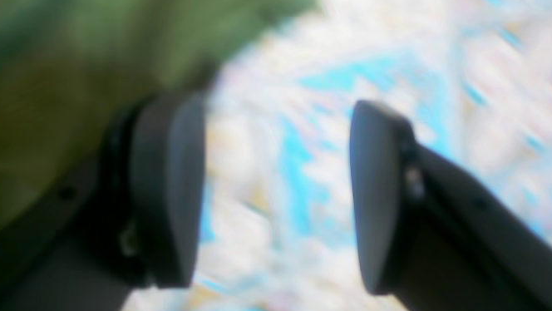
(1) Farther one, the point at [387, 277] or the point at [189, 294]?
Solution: the point at [189, 294]
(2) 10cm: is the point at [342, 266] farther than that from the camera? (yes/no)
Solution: yes
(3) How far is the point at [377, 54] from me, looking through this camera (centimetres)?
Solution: around 19cm
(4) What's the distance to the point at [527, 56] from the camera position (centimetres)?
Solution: around 23cm
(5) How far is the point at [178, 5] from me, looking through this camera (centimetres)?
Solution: around 15cm
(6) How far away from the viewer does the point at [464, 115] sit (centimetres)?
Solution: around 22cm
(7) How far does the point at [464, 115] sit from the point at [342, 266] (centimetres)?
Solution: around 9cm
